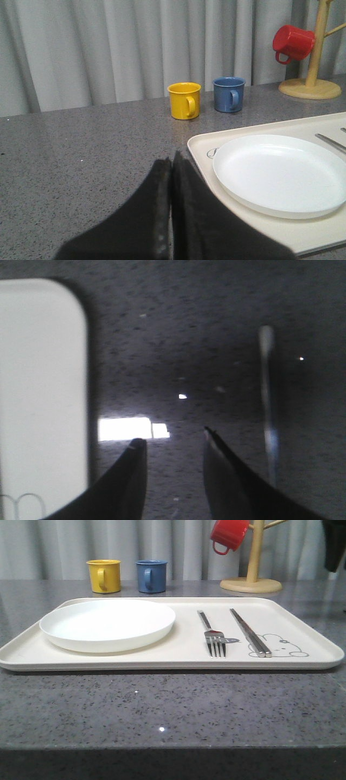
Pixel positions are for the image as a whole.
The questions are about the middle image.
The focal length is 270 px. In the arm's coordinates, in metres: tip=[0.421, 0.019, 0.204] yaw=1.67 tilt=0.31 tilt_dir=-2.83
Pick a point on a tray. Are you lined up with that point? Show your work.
Tray: at (42, 379)
Spot straight below the gripper: (184, 419)
Offset right in the picture ≈ -0.105 m
Offset up in the picture ≈ 0.034 m
Picture right, in the arm's axes = (cos(yaw), sin(yaw)) = (cos(1.67), sin(1.67)) = (-0.099, 0.995)
Picture up, in the arm's axes = (-sin(yaw), cos(yaw)) = (-0.995, -0.099)
Move = offset right × picture right + offset up × picture up = -0.105 × (-0.099, 0.995) + 0.034 × (-0.995, -0.099) = (-0.023, -0.108) m
Goal = tip + move = (0.421, 0.019) + (-0.023, -0.108) = (0.398, -0.089) m
Distance to move = √((-0.023)² + (-0.108)²) = 0.110 m
Lined up (within 0.02 m)? 0.110 ≥ 0.02, so no
